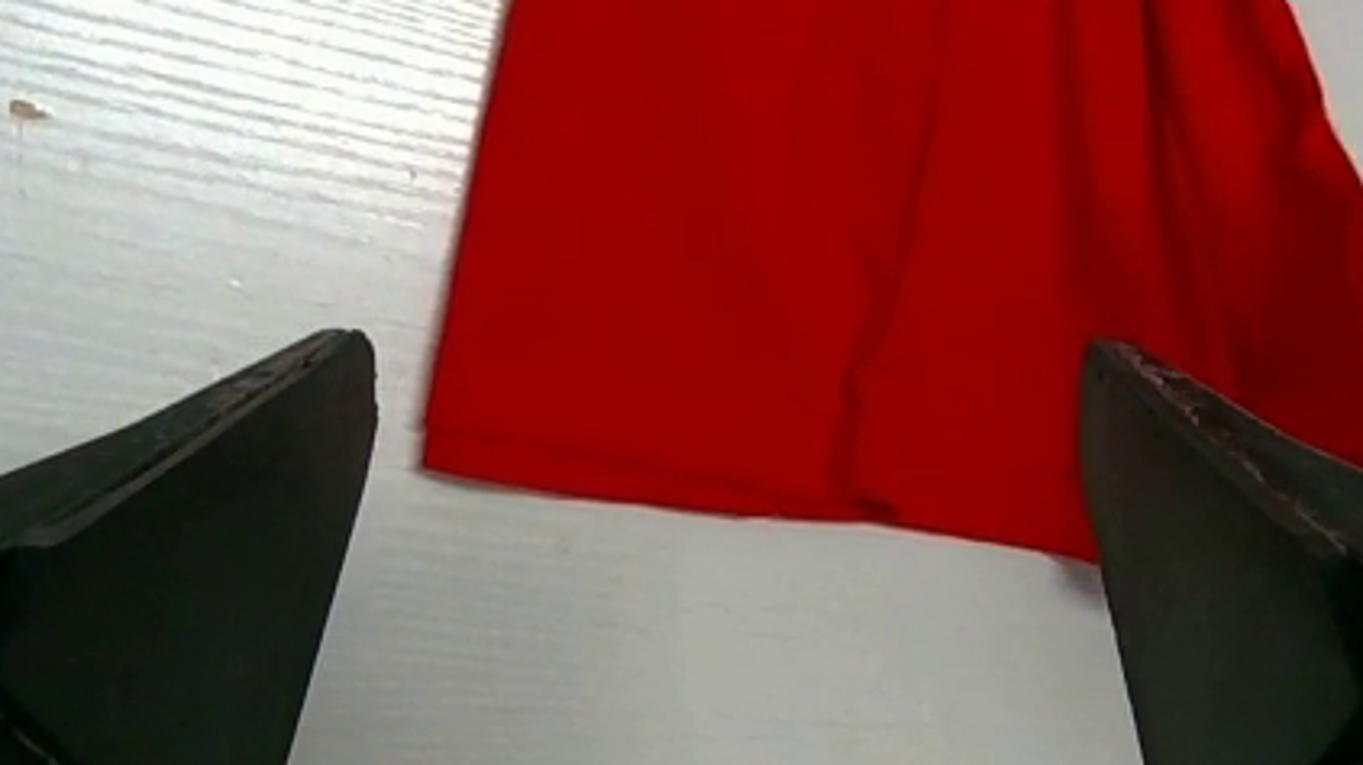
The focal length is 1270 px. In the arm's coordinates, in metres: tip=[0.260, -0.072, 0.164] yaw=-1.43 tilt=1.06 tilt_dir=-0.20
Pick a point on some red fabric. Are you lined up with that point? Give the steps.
Red fabric: at (905, 82)
Going straight down, the gripper lands at: (392, 346)
Offset right in the image ≈ 0.135 m
Offset up in the image ≈ 0.071 m
Image right, in the arm's axes = (cos(yaw), sin(yaw)) = (cos(-1.43), sin(-1.43)) = (0.140, -0.990)
Image up, in the arm's axes = (-sin(yaw), cos(yaw)) = (0.990, 0.140)
Move = offset right × image right + offset up × image up = 0.135 × (0.140, -0.990) + 0.071 × (0.990, 0.140) = (0.089, -0.124) m
Target = tip + move = (0.260, -0.072) + (0.089, -0.124) = (0.349, -0.196) m
Length of the move = √(0.089² + (-0.124)²) = 0.153 m
Lined up (within 0.02 m)? 0.153 ≥ 0.02, so no
